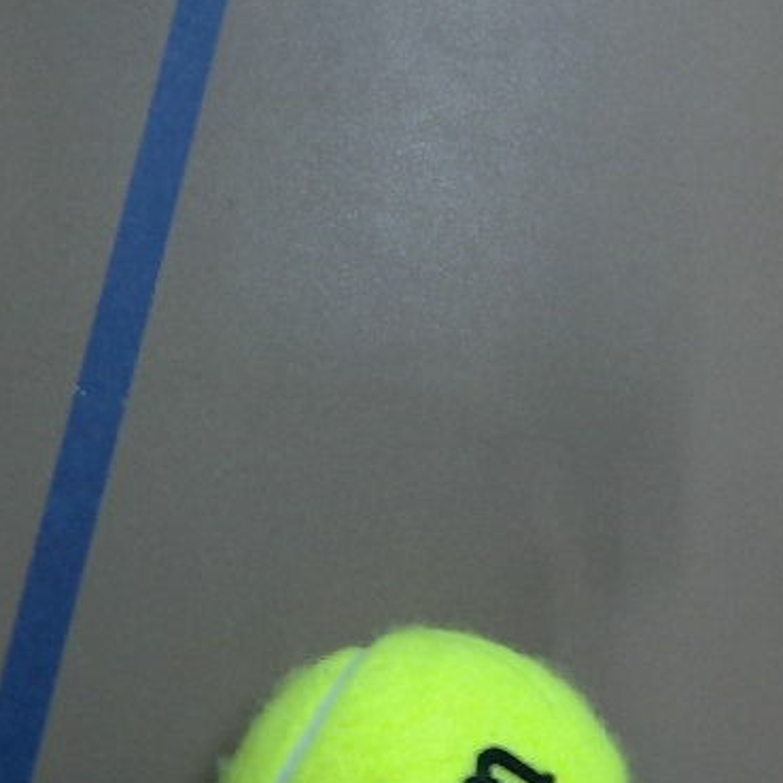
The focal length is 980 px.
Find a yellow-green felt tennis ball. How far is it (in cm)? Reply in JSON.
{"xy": [425, 739], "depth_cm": 13.8}
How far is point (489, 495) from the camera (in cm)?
20.3
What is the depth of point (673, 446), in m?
0.211
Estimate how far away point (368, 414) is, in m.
0.202
